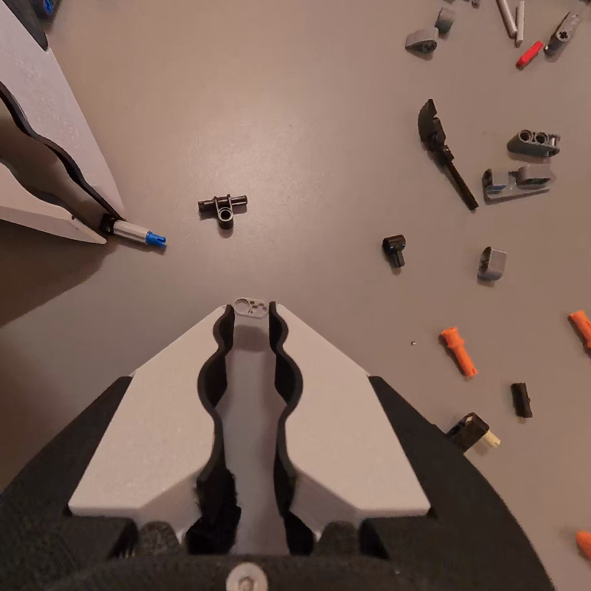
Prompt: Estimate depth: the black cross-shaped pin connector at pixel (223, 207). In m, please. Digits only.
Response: 0.172

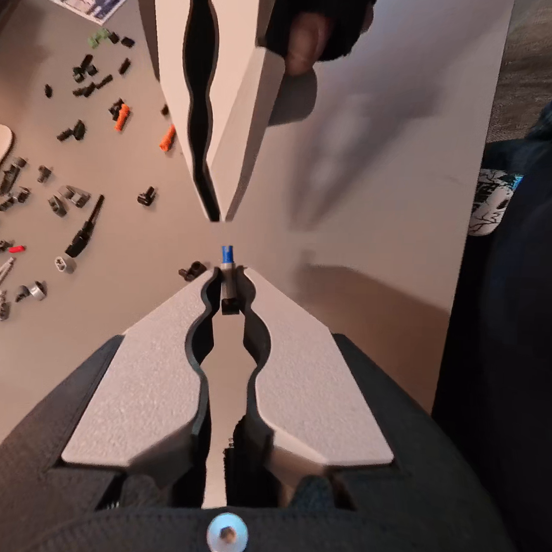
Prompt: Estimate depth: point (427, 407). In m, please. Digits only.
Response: 0.164

